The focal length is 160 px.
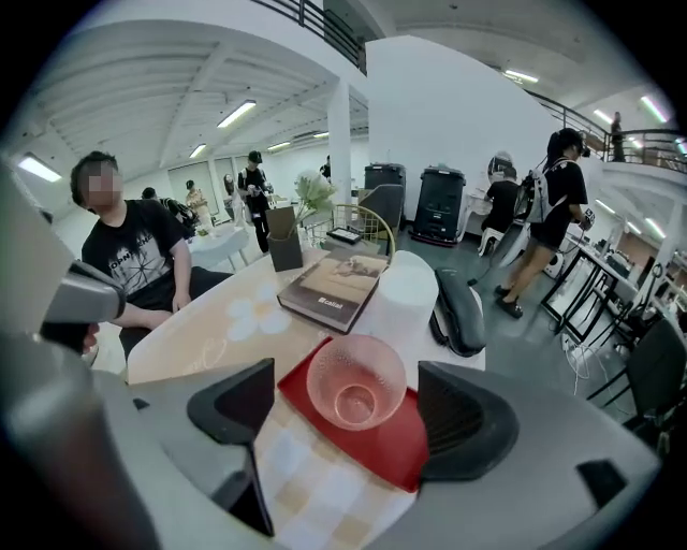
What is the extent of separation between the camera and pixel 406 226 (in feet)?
9.192

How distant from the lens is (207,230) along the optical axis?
135.2cm

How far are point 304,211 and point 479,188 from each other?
117.91 inches

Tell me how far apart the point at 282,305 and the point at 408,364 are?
0.254 m

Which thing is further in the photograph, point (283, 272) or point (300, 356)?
point (283, 272)

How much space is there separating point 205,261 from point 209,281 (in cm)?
107.2

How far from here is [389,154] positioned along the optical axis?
2.279 metres

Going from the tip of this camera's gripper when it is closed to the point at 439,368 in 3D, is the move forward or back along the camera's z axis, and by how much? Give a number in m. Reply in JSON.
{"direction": "back", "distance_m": 0.040}

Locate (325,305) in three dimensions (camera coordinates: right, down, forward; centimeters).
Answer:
(-3.3, 4.6, 27.8)

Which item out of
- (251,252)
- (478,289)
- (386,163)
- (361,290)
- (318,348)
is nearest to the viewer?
(318,348)

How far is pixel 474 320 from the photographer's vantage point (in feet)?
0.691

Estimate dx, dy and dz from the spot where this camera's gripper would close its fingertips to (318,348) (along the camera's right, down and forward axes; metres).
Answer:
(-0.032, 0.050, 0.122)

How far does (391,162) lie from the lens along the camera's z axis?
91.83 inches

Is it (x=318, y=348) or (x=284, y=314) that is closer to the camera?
(x=318, y=348)

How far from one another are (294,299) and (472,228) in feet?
10.074

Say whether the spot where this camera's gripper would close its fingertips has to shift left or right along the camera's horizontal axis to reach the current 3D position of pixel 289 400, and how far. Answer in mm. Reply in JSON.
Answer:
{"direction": "left", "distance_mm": 63}

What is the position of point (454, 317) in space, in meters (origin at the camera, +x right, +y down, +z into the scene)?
(0.176, 0.061, 0.226)

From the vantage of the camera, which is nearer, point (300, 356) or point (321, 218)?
point (300, 356)

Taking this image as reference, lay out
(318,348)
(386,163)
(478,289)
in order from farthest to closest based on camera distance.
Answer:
(386,163) > (478,289) > (318,348)

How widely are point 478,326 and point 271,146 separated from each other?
6.153 metres

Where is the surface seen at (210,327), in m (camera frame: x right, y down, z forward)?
(-0.281, 0.100, 0.275)

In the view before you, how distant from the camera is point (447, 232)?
80.15 inches

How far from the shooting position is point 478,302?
0.291 meters

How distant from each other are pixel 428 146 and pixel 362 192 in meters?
1.395

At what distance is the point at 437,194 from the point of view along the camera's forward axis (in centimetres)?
186.1

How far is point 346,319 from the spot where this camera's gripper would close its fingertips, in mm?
145

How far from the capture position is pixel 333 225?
7.892 feet
